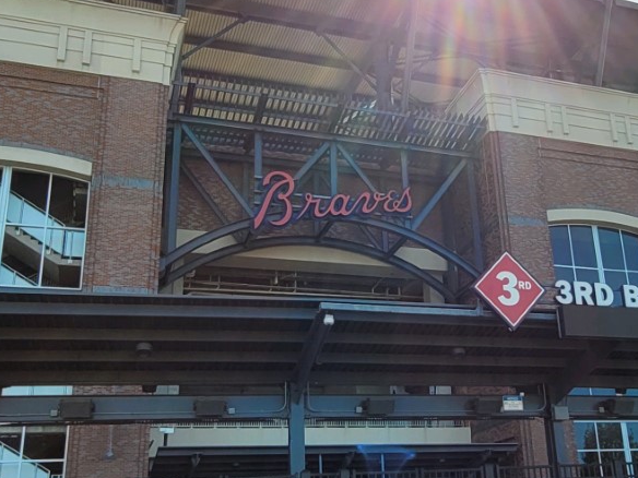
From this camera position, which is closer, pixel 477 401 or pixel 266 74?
pixel 477 401

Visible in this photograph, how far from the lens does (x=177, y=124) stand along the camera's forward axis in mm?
20631

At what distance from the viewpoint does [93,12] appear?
66.4 feet

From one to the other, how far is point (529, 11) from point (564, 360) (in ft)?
54.5

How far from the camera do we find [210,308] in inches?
384

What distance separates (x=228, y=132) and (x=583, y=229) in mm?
10472

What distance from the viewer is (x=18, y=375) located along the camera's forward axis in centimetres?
1046

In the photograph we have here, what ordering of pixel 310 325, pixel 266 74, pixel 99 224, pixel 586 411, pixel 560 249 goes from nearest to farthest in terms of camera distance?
pixel 310 325 → pixel 586 411 → pixel 99 224 → pixel 560 249 → pixel 266 74

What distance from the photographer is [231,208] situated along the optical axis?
2245 centimetres

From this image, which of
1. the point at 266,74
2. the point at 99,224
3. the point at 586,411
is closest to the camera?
the point at 586,411

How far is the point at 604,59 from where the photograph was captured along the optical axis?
24.7m

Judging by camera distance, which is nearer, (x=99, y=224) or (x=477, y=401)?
(x=477, y=401)

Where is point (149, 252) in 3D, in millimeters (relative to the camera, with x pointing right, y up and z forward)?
(-3755, -320, 18209)

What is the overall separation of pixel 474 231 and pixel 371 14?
7.74 metres

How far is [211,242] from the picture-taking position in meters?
20.9

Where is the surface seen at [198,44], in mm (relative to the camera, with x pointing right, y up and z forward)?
(-3781, 6232, 26022)

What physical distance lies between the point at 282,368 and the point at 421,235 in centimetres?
1072

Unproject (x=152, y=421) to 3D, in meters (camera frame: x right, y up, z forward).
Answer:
(-2.20, -2.45, 10.76)

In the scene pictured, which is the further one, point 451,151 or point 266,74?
point 266,74

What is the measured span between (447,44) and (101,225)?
1414cm

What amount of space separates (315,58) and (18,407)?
63.0 ft

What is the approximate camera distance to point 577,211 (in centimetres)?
2209

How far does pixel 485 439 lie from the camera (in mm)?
21245
